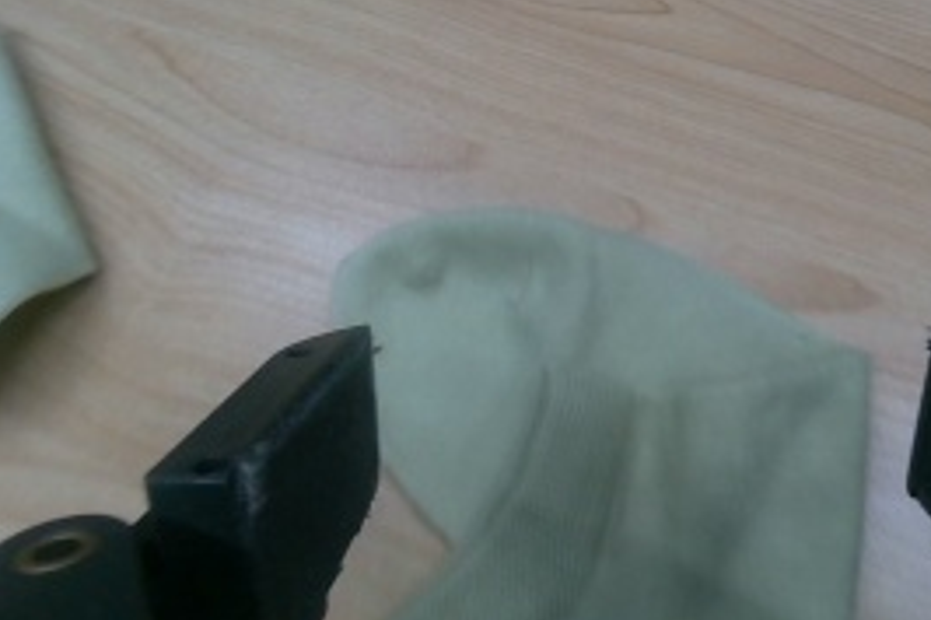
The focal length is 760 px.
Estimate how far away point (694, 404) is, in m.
0.152
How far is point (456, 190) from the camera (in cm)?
17.3
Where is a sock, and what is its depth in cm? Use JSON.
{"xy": [624, 415], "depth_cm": 15.1}
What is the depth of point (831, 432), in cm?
15.0
